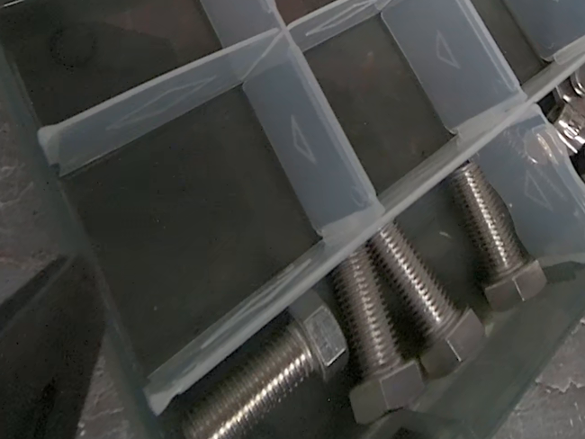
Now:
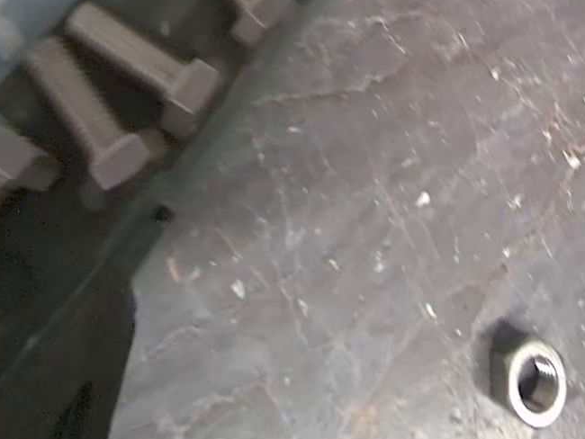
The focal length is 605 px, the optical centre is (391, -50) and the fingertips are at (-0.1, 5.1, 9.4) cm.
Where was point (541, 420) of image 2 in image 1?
out of view
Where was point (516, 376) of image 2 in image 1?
out of view
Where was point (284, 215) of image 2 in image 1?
out of view
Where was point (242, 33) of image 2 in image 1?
[493, 294]
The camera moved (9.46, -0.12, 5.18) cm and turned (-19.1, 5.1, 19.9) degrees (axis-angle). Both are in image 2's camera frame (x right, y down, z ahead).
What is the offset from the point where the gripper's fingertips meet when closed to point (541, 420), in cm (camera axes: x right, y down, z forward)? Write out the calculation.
Same point in image 1: out of view, so can't triangulate
Depth by eye ≈ 20.5 cm
Right of the camera ≈ 5.1 cm
Down from the camera ≈ 14.9 cm
Offset = (right, down, depth) - fingertips = (5.1, 14.9, 20.5) - (-0.1, 5.1, 9.4) = (5.2, 9.8, 11.1) cm
Would the fingertips close on that exact spot? no
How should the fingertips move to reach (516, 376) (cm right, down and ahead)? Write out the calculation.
Same point in image 1: out of view, so can't triangulate
Depth by eye ≈ 20.8 cm
Right of the camera ≈ 4.3 cm
Down from the camera ≈ 13.7 cm
Offset = (right, down, depth) - fingertips = (4.3, 13.7, 20.8) - (-0.1, 5.1, 9.4) = (4.4, 8.6, 11.4) cm
Would the fingertips close on that exact spot? no
